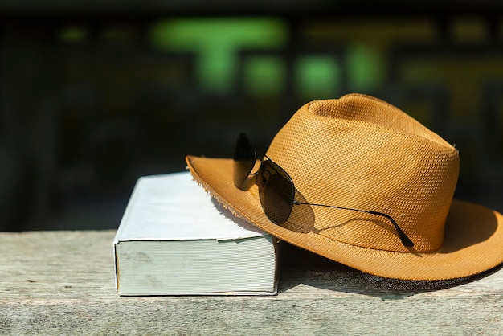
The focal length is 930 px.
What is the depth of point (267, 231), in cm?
80.8
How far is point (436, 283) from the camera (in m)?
0.843
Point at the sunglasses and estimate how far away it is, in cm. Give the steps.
Position in the image: (279, 186)
Opposite edges: (234, 164), (410, 246)
Apparent span = sqrt((410 - 234)^2 + (246 - 164)^2) = 194 px
Actual span ≈ 17.6 cm
Distance from the camera = focal length * actual span / apparent span = 930 * 17.6 / 194 = 84.4 cm
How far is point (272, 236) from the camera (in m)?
0.817
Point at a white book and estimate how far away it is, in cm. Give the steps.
Position in the image: (189, 244)
Opposite edges: (121, 223), (277, 272)
Apparent span = sqrt((277 - 121)^2 + (272 - 223)^2) = 164 px
Actual span ≈ 14.3 cm
Distance from the camera = focal length * actual span / apparent span = 930 * 14.3 / 164 = 81.1 cm
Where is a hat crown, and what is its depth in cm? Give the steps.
Position in the image: (366, 173)
Opposite edges: (278, 133), (448, 210)
Apparent span = sqrt((448 - 278)^2 + (210 - 133)^2) = 187 px
Actual span ≈ 16.9 cm
Distance from the camera = focal length * actual span / apparent span = 930 * 16.9 / 187 = 84.0 cm
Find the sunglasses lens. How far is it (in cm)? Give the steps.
Position in the image: (276, 192)
Opposite edges: (268, 160), (281, 223)
Apparent span = sqrt((281 - 268)^2 + (223 - 160)^2) = 64 px
Actual span ≈ 5.8 cm
Distance from the camera = focal length * actual span / apparent span = 930 * 5.8 / 64 = 84.3 cm
